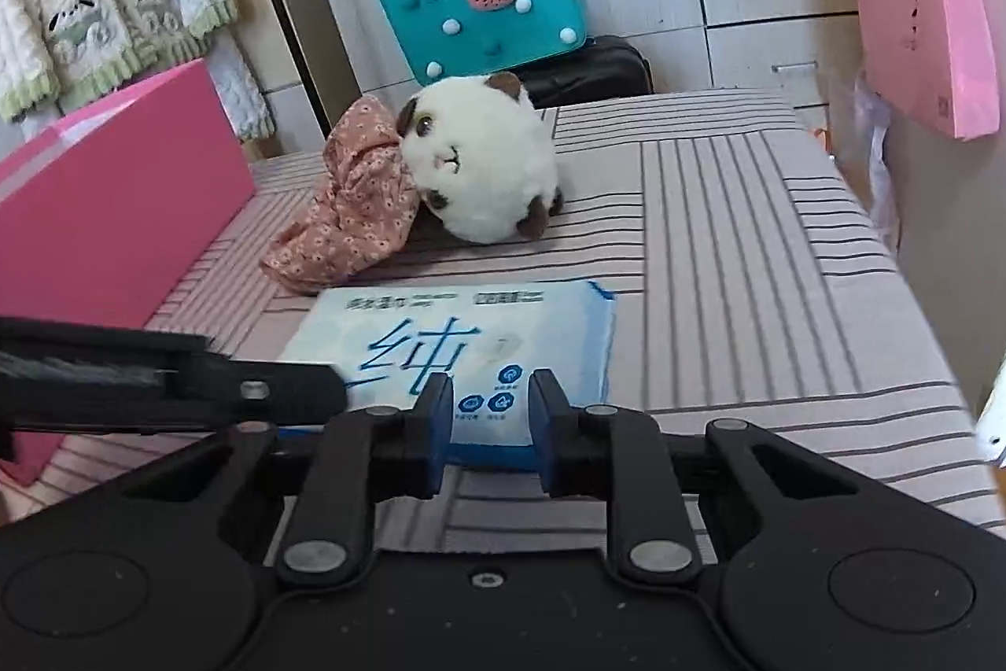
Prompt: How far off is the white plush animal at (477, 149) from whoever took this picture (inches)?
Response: The white plush animal at (477, 149) appears at a camera distance of 9.4 in.

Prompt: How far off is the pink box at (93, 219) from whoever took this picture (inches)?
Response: The pink box at (93, 219) appears at a camera distance of 10.5 in.

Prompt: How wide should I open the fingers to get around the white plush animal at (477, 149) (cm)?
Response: For the white plush animal at (477, 149), the width is 6.3 cm.

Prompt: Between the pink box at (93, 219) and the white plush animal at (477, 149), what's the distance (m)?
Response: The direct distance between the pink box at (93, 219) and the white plush animal at (477, 149) works out to 0.212 m.

